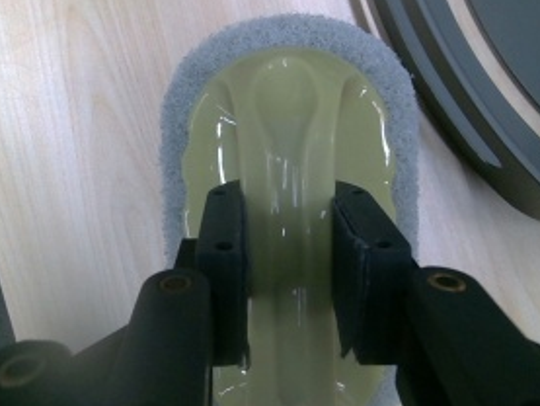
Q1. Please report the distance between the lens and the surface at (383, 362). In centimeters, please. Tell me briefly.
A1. Close to 8 cm.

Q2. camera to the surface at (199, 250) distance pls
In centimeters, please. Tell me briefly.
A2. Somewhere near 7 cm.

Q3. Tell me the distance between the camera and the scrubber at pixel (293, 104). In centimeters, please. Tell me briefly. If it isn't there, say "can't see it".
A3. 9 cm.

